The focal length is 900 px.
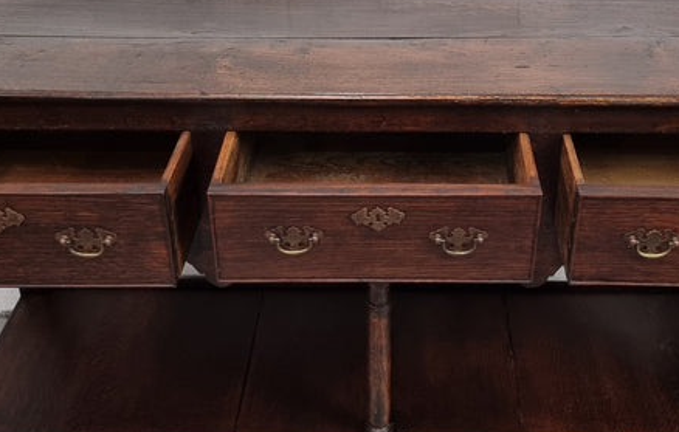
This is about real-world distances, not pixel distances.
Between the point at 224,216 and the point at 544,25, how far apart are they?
2.17ft

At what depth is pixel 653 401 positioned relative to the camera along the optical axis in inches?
64.7

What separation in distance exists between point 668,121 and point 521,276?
0.32m

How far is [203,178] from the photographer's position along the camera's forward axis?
1.40m

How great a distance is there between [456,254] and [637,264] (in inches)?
10.3

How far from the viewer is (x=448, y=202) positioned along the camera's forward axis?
122cm

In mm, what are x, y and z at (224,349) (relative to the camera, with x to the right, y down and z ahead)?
(-230, 267, 1816)

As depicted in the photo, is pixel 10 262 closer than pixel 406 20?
Yes

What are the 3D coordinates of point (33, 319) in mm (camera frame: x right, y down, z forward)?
(-634, 215, 1903)

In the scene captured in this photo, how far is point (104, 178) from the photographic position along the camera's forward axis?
1.50 m

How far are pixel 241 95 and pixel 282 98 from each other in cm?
6

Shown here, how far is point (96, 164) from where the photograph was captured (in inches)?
60.8

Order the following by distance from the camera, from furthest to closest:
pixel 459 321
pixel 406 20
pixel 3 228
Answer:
pixel 459 321, pixel 406 20, pixel 3 228

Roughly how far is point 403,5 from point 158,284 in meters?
0.67

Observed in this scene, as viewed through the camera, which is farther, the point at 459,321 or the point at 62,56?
the point at 459,321

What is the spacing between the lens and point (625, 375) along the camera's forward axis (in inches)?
67.2

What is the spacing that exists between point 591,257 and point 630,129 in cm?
21

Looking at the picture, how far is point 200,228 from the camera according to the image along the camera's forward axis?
1468mm

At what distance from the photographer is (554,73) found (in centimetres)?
133

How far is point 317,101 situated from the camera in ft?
4.20

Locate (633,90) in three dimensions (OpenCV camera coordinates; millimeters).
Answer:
(426, -182, 1274)

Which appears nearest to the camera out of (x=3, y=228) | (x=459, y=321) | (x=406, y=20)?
(x=3, y=228)

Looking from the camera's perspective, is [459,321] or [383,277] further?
[459,321]
